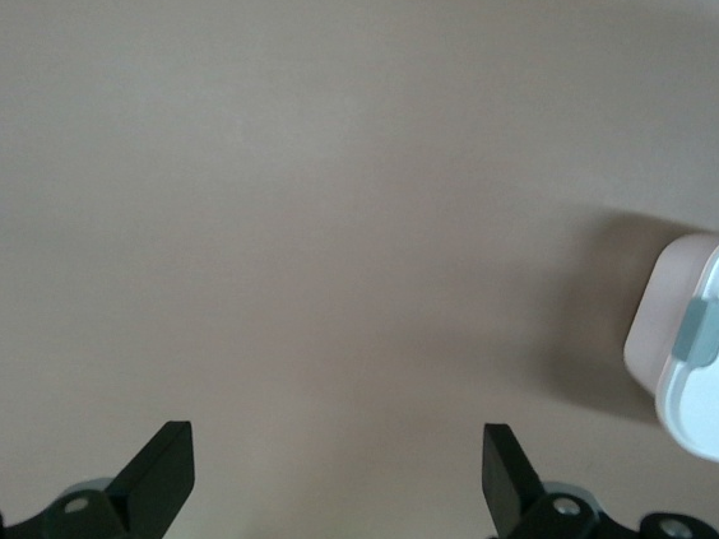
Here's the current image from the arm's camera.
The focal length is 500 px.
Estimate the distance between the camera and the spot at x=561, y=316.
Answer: 62.4 cm.
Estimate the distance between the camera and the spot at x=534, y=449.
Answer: 65.6 cm.
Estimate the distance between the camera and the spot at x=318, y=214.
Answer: 61.8 cm.
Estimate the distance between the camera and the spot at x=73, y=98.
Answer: 60.8 cm.
